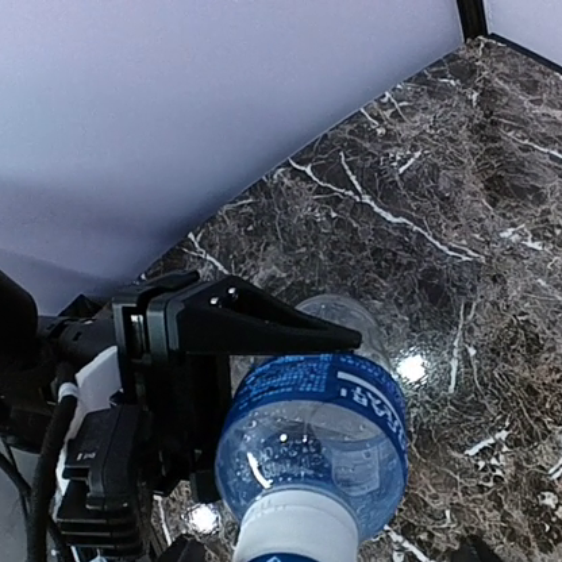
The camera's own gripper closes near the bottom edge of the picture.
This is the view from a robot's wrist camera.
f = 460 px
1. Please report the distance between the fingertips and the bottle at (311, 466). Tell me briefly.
Distance is 4.2 cm.
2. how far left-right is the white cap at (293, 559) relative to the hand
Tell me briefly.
Estimate: 0.8 cm left.
